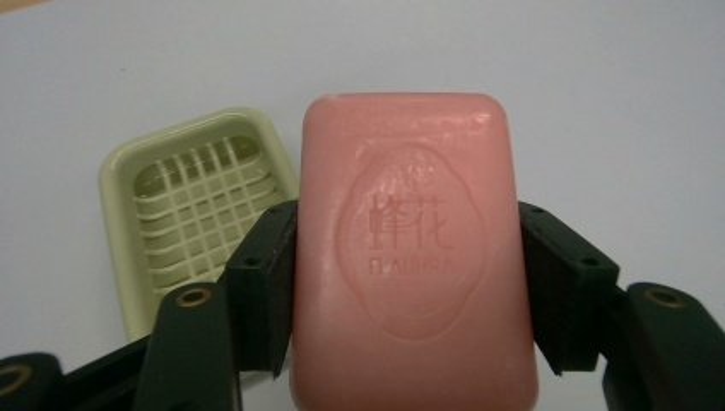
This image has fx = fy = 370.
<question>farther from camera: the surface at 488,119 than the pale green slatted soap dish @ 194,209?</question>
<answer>no</answer>
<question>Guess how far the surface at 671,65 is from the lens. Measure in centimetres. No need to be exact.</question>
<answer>Estimated at 26cm.</answer>
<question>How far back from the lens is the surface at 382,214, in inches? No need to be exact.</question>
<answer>3in from the camera.</answer>
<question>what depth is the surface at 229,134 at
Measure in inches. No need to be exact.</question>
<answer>The surface at 229,134 sits about 8in away.</answer>
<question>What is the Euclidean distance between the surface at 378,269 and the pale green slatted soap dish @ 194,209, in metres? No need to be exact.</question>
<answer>Looks like 0.14m.</answer>
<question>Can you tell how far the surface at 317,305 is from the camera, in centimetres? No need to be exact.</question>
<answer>About 8cm from the camera.</answer>
